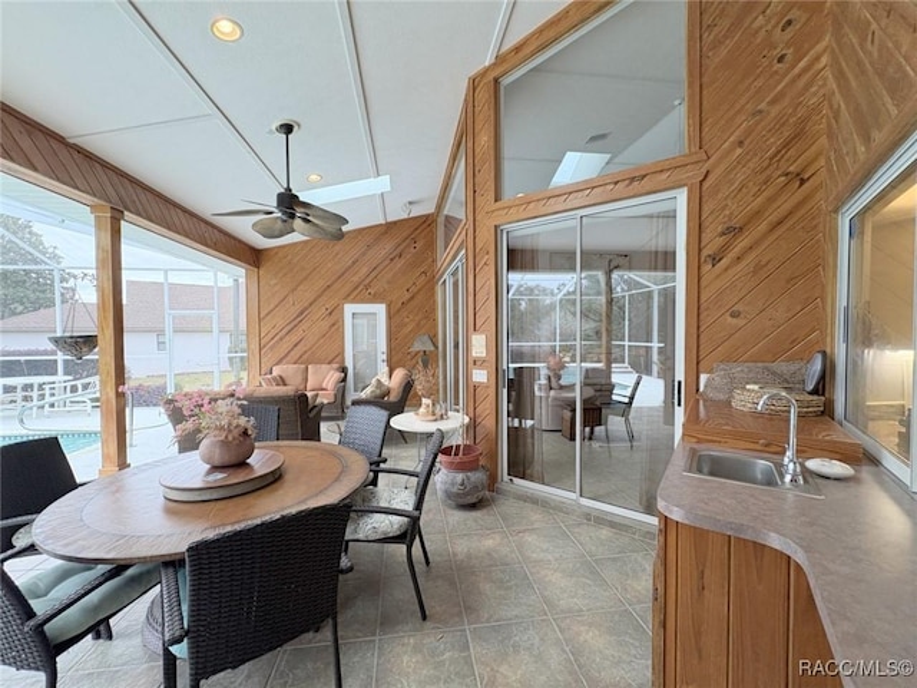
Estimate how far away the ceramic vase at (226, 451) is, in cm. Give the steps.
Endpoints: (198, 450), (254, 450)
Physical size ≈ 27.7 cm
Size in pixels = 254 - 198 = 56 px
Focal length ≈ 390 px
Distance from the camera = focal length * physical size / size in pixels = 390 * 27.7 / 56 = 192.9 cm
